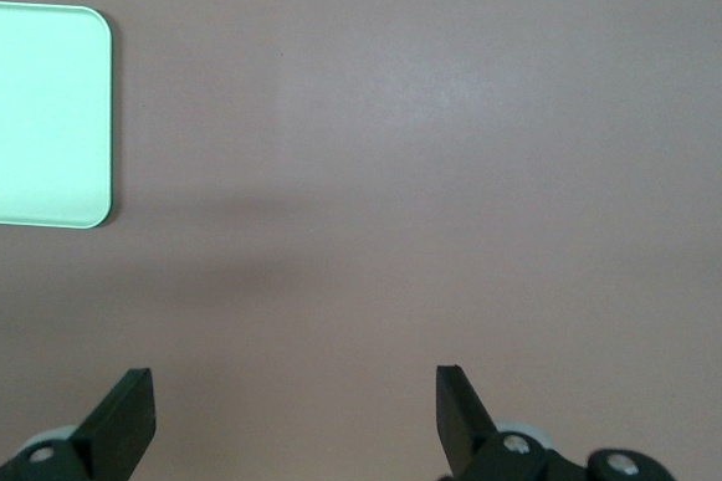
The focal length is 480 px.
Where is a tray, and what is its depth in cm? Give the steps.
Location: (19, 72)
Edge pixels: (19, 4), (19, 224)
Span in pixels = 224 − 4 = 220 px
Actual span ≈ 26.8 cm
Distance from the camera = focal length × actual span ÷ span in pixels = 480 × 26.8 ÷ 220 = 58.5 cm
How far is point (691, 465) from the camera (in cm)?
63.4
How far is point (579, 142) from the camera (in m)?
0.58
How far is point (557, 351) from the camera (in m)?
0.62
